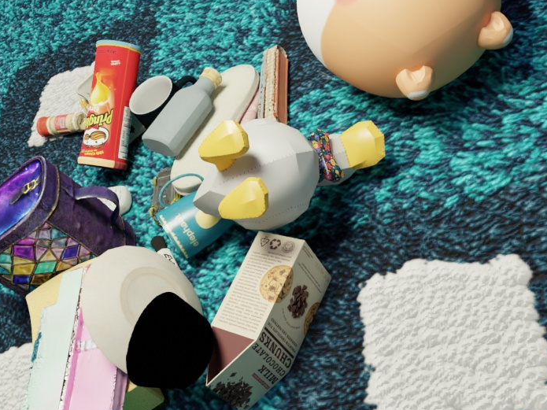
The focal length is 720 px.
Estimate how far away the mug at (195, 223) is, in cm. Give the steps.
Endpoints: (156, 176), (205, 247)
Physical size ≈ 12.7 cm
Size in pixels = √((205 - 156)² + (247 - 176)²) = 86 px
Depth = focal length × physical size / size in pixels = 720 × 12.7 / 86 = 106.3 cm
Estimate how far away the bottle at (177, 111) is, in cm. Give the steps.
Endpoints: (216, 70), (154, 151)
Physical size ≈ 16.5 cm
Size in pixels = √((216 - 154)² + (151 - 70)²) = 102 px
Depth = focal length × physical size / size in pixels = 720 × 16.5 / 102 = 116.5 cm
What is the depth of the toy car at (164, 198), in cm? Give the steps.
Endpoints: (169, 167), (156, 224)
Physical size ≈ 9.4 cm
Size in pixels = √((169 - 156)² + (224 - 167)²) = 58 px
Depth = focal length × physical size / size in pixels = 720 × 9.4 / 58 = 116.7 cm
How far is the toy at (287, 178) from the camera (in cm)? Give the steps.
Endpoints: (197, 149), (385, 154)
Physical size ≈ 24.5 cm
Size in pixels = √((385 - 197)² + (154 - 149)²) = 188 px
Depth = focal length × physical size / size in pixels = 720 × 24.5 / 188 = 93.8 cm
